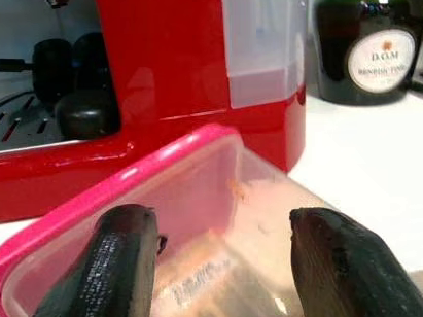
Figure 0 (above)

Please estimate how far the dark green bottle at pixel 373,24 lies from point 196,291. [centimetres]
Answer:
30.4 centimetres
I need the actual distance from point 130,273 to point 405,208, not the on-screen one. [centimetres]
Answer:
20.6 centimetres
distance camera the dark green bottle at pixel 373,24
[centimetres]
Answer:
36.6 centimetres
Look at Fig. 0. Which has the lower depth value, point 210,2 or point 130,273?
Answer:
Point 130,273
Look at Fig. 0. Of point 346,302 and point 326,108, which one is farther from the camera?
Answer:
Point 326,108
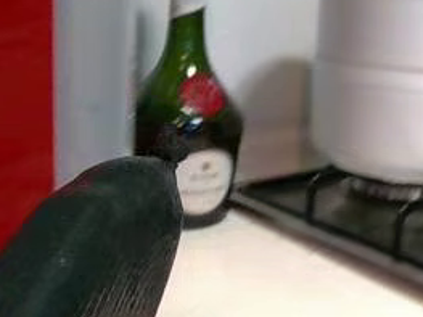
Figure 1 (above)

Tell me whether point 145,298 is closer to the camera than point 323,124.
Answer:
Yes
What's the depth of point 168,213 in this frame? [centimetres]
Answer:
9.4 centimetres
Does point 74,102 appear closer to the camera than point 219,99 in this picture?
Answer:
Yes
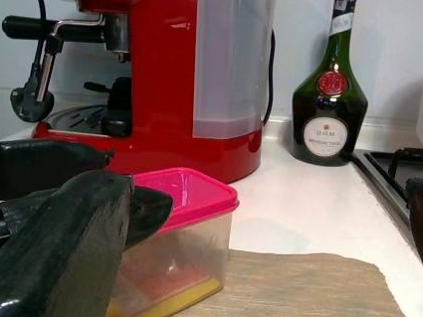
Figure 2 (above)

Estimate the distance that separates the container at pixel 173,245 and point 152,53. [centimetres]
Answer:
24.8 centimetres
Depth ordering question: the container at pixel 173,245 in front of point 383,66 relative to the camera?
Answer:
Yes
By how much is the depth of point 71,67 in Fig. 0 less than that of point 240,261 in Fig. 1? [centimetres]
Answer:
8.5 centimetres
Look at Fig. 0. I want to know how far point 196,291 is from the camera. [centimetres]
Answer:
15.4 centimetres
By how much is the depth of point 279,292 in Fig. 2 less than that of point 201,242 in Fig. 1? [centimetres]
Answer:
27.1 centimetres
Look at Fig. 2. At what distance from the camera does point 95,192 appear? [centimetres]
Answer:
8.0 centimetres
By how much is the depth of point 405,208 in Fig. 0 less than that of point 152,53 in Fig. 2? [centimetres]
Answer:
17.2 centimetres
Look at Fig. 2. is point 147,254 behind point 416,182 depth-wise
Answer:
Yes
